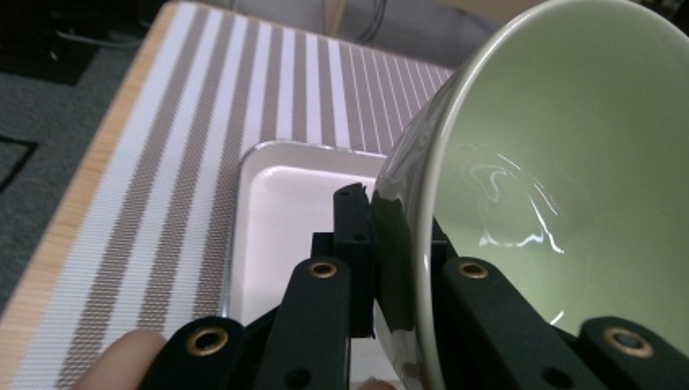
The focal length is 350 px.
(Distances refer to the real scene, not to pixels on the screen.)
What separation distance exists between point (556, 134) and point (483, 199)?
0.147ft

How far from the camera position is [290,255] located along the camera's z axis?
0.657 ft

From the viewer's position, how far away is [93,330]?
151 millimetres

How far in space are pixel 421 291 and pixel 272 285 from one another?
0.133m

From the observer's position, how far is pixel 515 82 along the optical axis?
0.430ft

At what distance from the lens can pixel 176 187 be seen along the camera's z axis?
0.204m

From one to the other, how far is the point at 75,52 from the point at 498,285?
136.7 cm

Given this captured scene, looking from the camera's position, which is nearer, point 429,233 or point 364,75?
point 429,233

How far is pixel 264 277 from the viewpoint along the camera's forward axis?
187mm

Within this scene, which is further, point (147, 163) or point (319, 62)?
point (319, 62)

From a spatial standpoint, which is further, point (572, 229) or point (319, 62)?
point (319, 62)

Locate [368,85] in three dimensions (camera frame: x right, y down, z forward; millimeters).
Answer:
(22, -102, 327)

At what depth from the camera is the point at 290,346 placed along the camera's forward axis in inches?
2.11

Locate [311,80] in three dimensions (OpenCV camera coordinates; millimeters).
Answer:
(-29, -99, 304)

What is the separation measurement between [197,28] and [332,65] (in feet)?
0.391

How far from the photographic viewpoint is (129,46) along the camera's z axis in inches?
45.30

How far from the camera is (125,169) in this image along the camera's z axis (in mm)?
200
